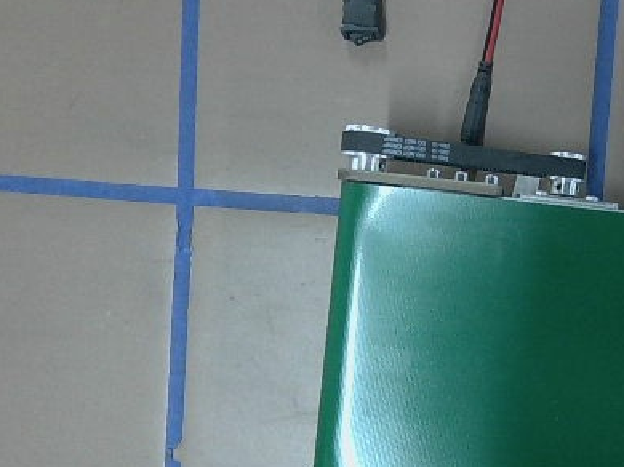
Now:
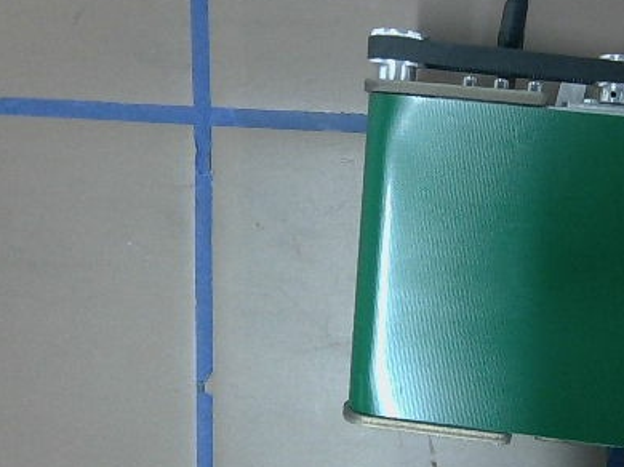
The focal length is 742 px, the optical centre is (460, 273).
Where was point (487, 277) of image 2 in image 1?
[447, 351]
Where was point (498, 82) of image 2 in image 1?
[459, 174]
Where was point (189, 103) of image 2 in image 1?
[173, 184]
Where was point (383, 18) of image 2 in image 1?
[356, 113]
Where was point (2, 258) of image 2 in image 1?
out of view
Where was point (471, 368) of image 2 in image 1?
[431, 437]
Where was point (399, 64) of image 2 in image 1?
[369, 156]
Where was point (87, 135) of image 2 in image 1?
[73, 211]
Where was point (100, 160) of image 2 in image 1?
[84, 235]
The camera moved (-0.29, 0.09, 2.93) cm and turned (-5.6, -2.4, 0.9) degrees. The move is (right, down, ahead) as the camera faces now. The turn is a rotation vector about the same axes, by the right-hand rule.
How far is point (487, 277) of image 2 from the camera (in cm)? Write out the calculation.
In image 1: (447, 351)
Lens distortion: small
With the camera's turn undone = (447, 351) rotated by (5.6, 2.4, -0.9) degrees = (479, 278)
Disparity in x = 479 - 487 = -8 px, too small to triangulate
Depth by eye ~ 33.6 cm
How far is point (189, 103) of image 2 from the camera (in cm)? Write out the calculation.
In image 1: (173, 184)
Lens distortion: small
With the camera's turn undone = (173, 184) rotated by (5.6, 2.4, -0.9) degrees = (202, 116)
Disparity in x = 202 - 189 = 13 px
Pixels from centre = 202 - 460 = -258 px
Depth = (focal length * move right - pixels from centre * move ahead) / disparity = (742 * (-0.29) - (-258) * 2.93) / 13 = (-215.18 - (-755.94)) / 13 = 540.76 / 13 = 41.6 cm
